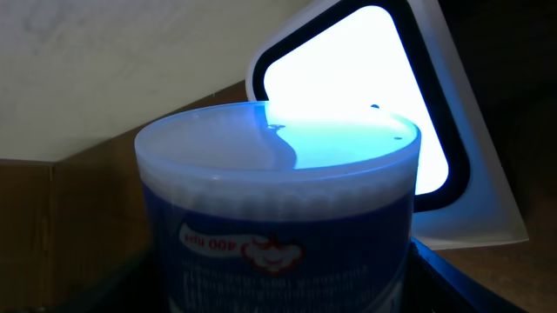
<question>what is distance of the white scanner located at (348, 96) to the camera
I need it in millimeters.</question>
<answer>I'd say 112 millimeters.</answer>
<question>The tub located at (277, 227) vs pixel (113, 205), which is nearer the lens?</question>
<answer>The tub located at (277, 227), I think.</answer>
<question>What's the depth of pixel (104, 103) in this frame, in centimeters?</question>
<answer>I'd say 32 centimeters.</answer>
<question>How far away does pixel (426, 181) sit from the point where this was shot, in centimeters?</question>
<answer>Roughly 10 centimeters from the viewpoint.</answer>
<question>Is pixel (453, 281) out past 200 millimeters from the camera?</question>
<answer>No.</answer>
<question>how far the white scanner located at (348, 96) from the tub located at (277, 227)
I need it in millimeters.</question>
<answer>Approximately 73 millimeters.</answer>
